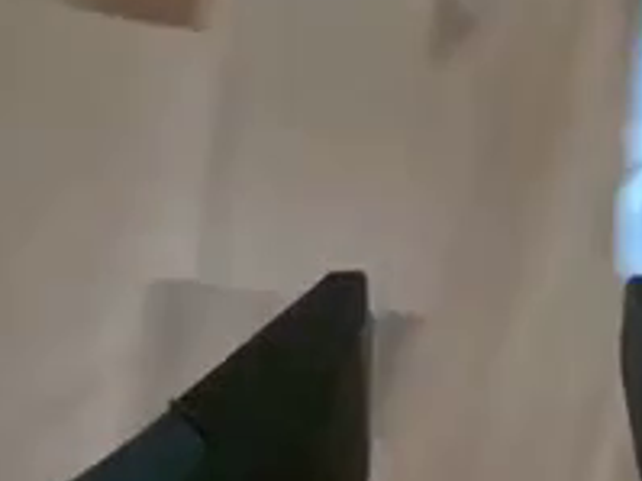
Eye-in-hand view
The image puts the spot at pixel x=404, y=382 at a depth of 17.8cm.
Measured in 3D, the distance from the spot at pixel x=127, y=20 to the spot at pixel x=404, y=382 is 7.4cm.
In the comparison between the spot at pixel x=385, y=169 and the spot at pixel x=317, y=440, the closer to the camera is the spot at pixel x=317, y=440.
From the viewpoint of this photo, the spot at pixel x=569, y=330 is 17.8cm away.
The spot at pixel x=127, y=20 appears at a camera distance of 15.6cm.
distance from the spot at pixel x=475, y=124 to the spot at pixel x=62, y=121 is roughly 6.4cm
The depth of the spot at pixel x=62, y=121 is 16.0cm.
